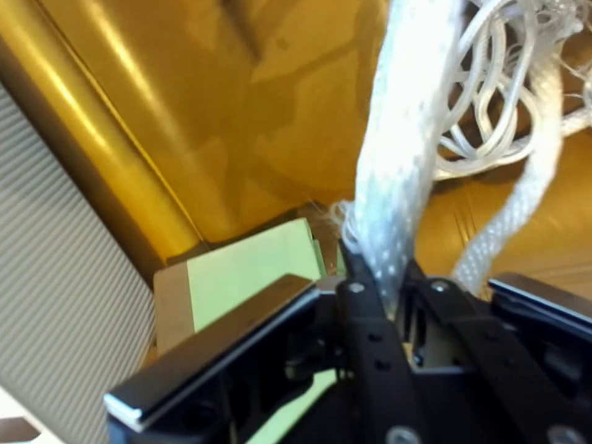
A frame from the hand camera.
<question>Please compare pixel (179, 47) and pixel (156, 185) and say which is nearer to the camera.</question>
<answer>Pixel (179, 47)</answer>
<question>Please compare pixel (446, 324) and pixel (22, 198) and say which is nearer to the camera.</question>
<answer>Pixel (446, 324)</answer>
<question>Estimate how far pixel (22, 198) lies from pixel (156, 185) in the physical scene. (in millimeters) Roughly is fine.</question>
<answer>95 mm</answer>
